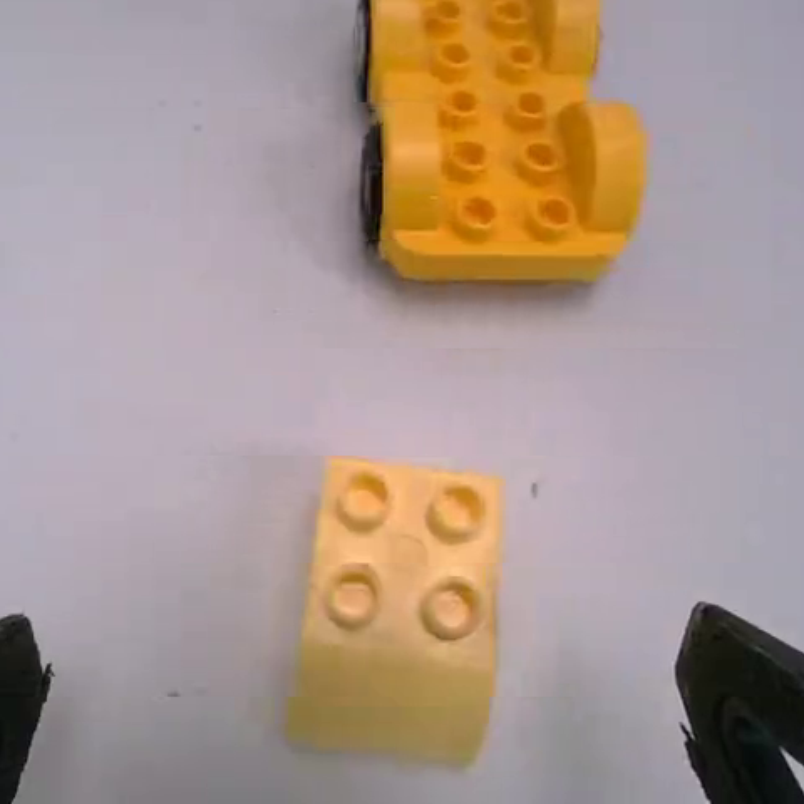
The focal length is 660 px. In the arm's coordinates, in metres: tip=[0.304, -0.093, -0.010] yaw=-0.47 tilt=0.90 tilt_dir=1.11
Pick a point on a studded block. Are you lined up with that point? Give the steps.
Studded block: pixel (401, 608)
Spot straight below the gripper: (359, 654)
Gap right in the image ≈ 0.007 m
Gap up in the image ≈ 0.007 m
Image right, in the arm's axes = (cos(yaw), sin(yaw)) = (cos(-0.47), sin(-0.47)) = (0.892, -0.453)
Image up, in the arm's axes = (-sin(yaw), cos(yaw)) = (0.453, 0.892)
Move = gap right · image right + gap up · image up = 0.007 · (0.892, -0.453) + 0.007 · (0.453, 0.892) = (0.009, 0.003) m
Goal = tip + move = (0.304, -0.093) + (0.009, 0.003) = (0.313, -0.090) m
Distance to move = √(0.009² + 0.003²) = 0.009 m
Lined up (within 0.02 m)? 0.009 < 0.02, so yes
